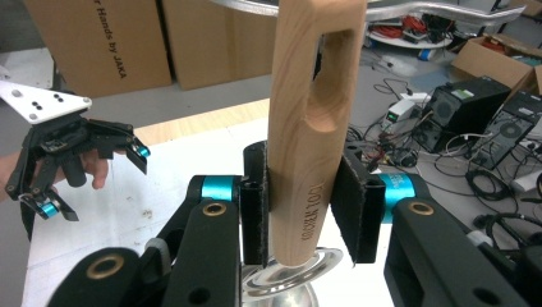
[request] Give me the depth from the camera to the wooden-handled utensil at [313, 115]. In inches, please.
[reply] 3.2 in.
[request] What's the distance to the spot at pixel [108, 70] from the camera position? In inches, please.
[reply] 68.6 in.
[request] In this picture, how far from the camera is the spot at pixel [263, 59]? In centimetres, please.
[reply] 208.8 cm.
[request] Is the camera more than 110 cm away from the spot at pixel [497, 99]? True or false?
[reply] True.
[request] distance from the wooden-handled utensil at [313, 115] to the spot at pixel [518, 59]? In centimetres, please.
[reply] 262.3 cm.
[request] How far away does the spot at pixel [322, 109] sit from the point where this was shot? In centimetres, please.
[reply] 8.1 cm.
